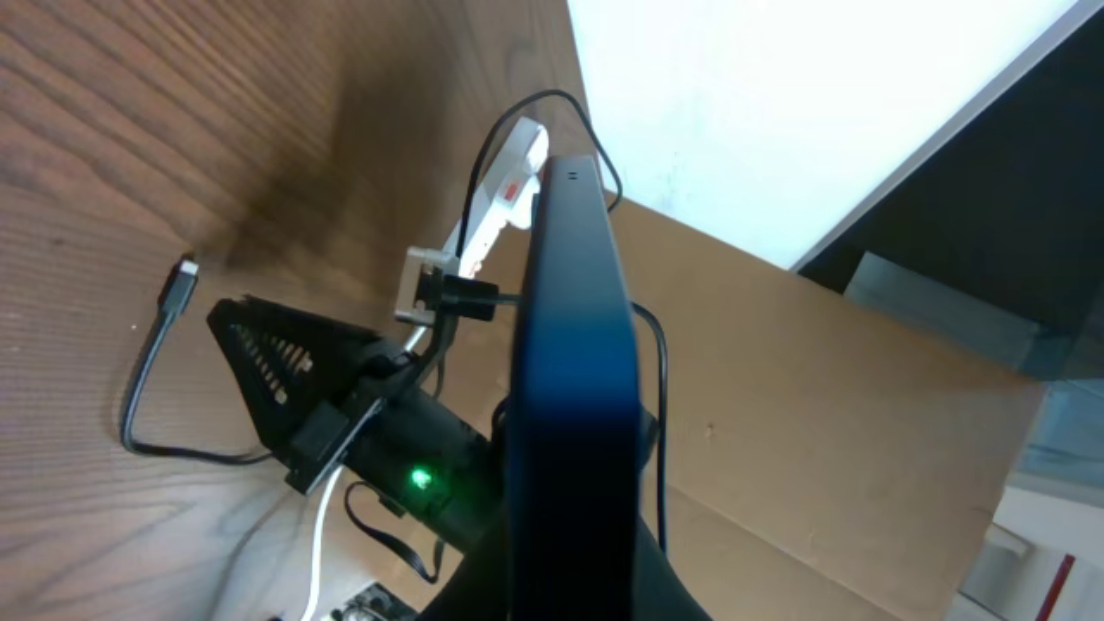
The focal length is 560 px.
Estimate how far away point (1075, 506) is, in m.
1.00
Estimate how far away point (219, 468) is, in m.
0.41
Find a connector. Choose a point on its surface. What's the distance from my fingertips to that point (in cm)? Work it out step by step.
Where the fingertips would meet: at (550, 509), depth ≈ 9.5 cm
Connector: at (175, 299), depth ≈ 30.2 cm
Forward = object depth - fingertip depth = 30.2 - 9.5 = 20.7 cm
Right of the fingertips ≈ -20.7 cm
Down from the fingertips ≈ -4.0 cm
Distance = sqrt(forward^2 + right^2 + down^2) = sqrt(20.7^2 + (-20.7)^2 + (-4.0)^2) = 29.5 cm
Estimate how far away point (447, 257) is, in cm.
29.7
